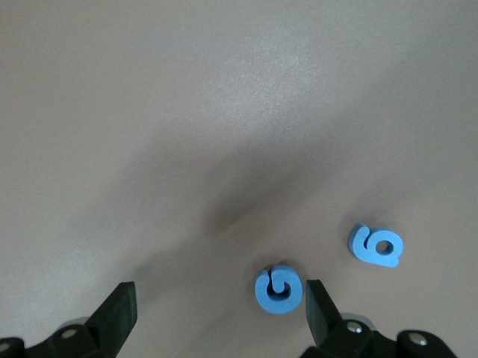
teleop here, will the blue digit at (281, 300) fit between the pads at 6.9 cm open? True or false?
true
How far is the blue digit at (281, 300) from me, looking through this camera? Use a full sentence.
Relative to the camera, the blue digit at (281, 300) sits at a depth of 19.2 cm.
